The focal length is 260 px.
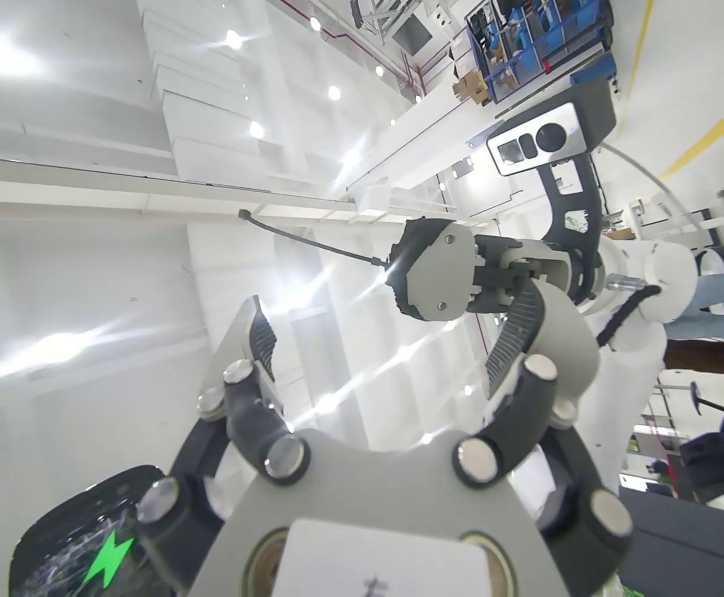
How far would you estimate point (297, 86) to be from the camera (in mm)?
5242

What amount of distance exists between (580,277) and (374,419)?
5.481 metres

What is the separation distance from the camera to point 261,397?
7.6 cm

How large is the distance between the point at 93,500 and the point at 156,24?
573.4 centimetres

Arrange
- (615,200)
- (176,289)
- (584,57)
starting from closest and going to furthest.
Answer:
(584,57), (176,289), (615,200)

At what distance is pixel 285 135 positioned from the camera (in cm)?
479.2

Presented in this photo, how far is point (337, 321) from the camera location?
16.101ft

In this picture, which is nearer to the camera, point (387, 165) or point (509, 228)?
point (387, 165)

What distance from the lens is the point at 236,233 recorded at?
4.400 metres

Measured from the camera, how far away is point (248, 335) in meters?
0.093

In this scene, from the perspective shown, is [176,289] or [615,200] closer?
[176,289]

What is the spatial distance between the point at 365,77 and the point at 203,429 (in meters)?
7.777

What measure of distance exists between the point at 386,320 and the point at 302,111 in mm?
4728

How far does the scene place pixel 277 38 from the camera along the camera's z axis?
5.082 m

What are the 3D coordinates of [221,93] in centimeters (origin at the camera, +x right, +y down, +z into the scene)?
(-253.8, -290.6, 394.4)

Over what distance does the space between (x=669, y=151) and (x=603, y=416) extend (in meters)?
3.935

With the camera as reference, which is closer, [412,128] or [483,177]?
[412,128]

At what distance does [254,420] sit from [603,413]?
38.2 centimetres

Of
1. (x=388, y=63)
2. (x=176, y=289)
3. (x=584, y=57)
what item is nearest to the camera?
(x=584, y=57)

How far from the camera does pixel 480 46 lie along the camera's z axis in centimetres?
362.4

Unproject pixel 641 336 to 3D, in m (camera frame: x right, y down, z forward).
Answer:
(0.258, 0.057, 0.253)

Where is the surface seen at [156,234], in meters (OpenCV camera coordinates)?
(-3.561, -0.699, 3.959)

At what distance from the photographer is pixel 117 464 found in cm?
351.2
